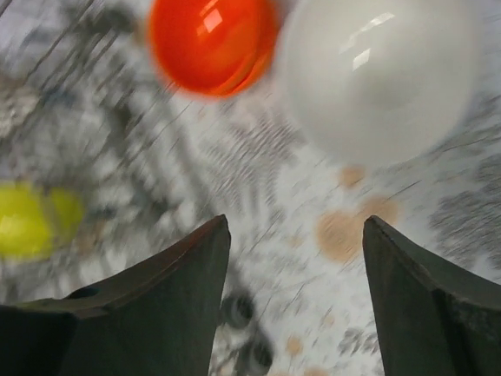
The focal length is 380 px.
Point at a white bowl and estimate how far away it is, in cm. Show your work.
Pixel: (376, 63)
Opposite edges: (277, 65), (477, 65)
Span in pixels = 477 - 277 = 200 px
Real span ≈ 11.7 cm
Distance = focal length × real span / span in pixels = 380 × 11.7 / 200 = 22.2 cm
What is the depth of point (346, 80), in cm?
22.8
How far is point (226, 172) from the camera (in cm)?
37.8
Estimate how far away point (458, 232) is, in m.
0.280
